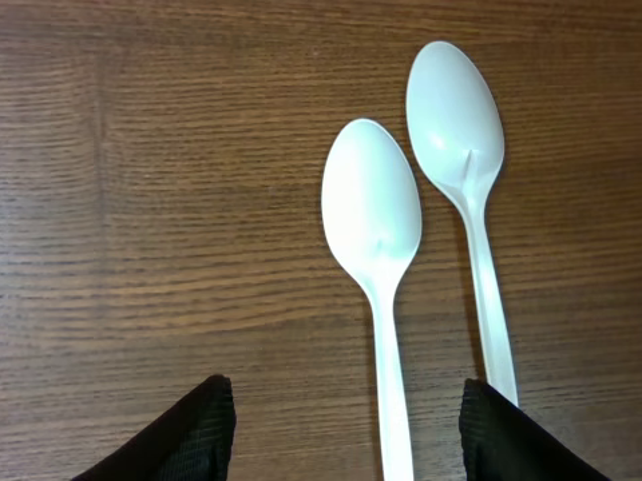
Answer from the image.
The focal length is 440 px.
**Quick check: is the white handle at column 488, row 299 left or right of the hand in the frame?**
Right

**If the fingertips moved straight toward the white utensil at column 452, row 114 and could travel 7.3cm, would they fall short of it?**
Yep

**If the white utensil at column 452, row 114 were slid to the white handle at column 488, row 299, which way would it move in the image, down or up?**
Down

